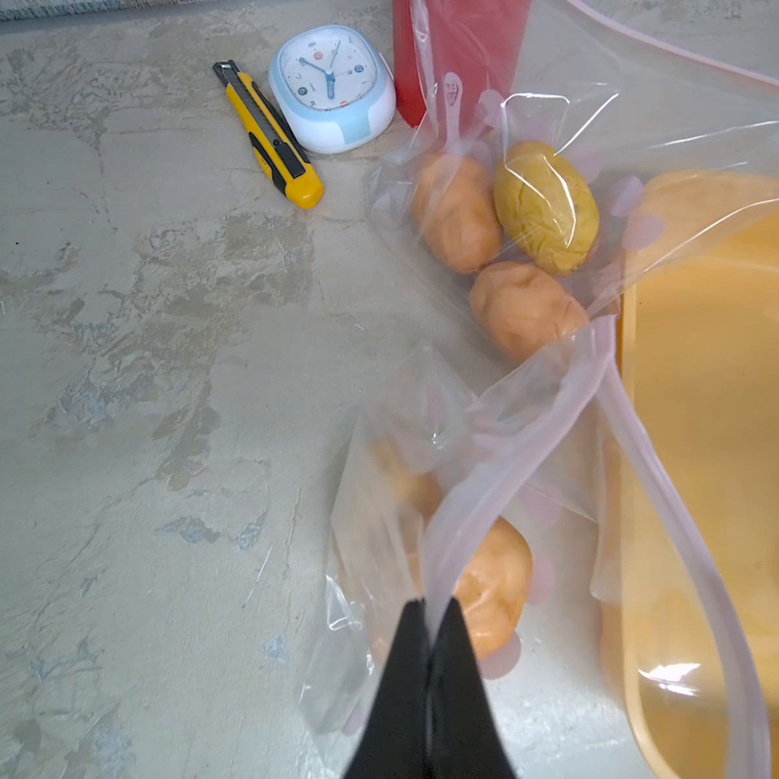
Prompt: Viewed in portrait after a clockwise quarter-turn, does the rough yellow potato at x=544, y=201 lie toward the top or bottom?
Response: Bottom

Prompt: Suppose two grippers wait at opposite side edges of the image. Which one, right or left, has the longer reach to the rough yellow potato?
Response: Left

